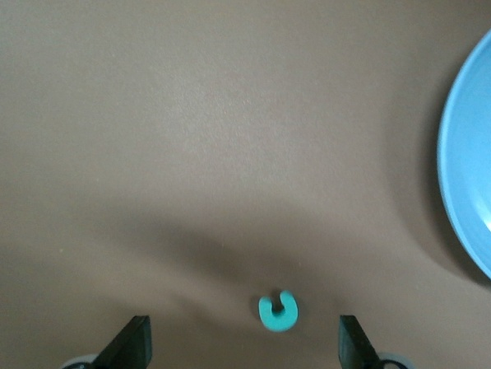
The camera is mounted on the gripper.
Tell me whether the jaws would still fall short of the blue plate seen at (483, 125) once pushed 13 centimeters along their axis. no
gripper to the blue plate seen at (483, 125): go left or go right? Looks like right.
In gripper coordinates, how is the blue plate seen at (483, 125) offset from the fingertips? Move 15.2 centimeters to the right, 10.7 centimeters up and 5.1 centimeters forward.
